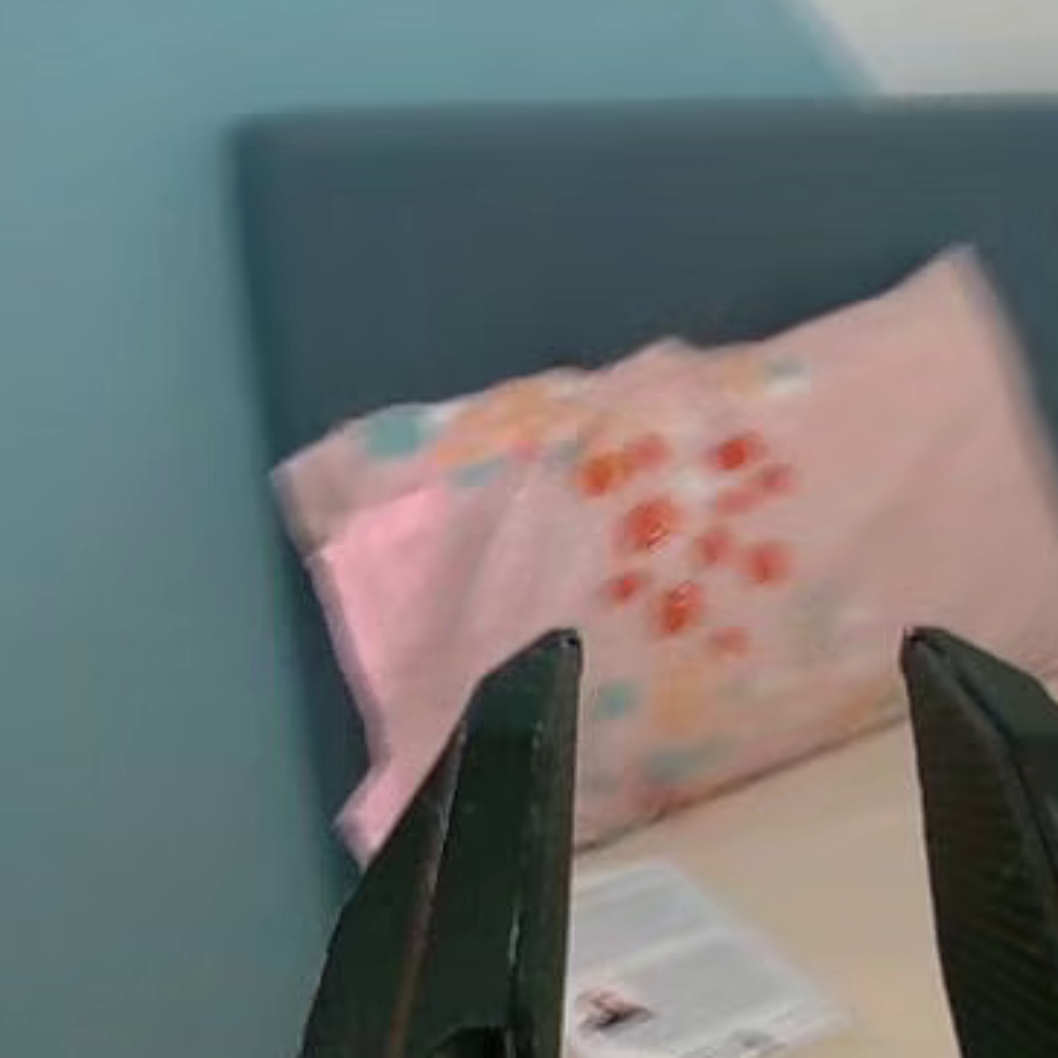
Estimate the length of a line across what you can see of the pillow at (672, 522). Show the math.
Physical span ≈ 32.8 cm
Opposite edges: (627, 359), (744, 780)
Span in the image = √((744 - 627)² + (780 - 359)²) = 437 px
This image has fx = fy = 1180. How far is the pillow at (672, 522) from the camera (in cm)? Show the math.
Distance = focal length · physical span / span in the image = 1180 · 32.8 / 437 = 88.6 cm
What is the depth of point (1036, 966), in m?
0.08
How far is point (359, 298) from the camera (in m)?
0.86
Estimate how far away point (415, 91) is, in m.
0.90
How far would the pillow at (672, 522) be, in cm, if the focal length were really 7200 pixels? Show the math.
Distance = focal length · physical span / span in the image = 7200 · 32.8 / 437 = 540.4 cm
